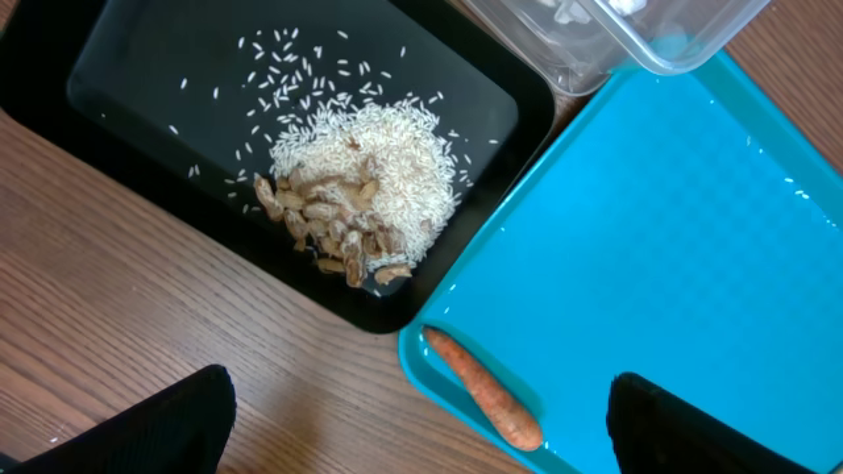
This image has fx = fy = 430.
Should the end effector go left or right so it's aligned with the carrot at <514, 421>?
right
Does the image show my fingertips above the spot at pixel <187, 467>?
yes
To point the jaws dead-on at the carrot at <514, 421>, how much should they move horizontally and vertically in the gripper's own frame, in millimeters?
66 mm right, then 181 mm down
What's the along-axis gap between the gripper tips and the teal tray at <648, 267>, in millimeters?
~202 mm
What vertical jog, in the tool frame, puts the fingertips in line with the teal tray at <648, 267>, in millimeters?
86 mm down
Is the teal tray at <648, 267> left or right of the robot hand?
right
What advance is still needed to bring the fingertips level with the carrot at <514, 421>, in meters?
~0.146 m
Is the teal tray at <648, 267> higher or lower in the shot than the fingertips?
higher
